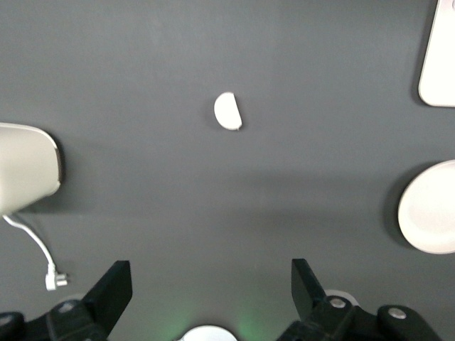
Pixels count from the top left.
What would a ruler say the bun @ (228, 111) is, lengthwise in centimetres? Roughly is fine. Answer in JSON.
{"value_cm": 7}
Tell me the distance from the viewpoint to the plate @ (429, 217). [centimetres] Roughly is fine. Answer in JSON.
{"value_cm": 57}
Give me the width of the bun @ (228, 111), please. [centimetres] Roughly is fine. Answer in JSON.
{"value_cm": 4}
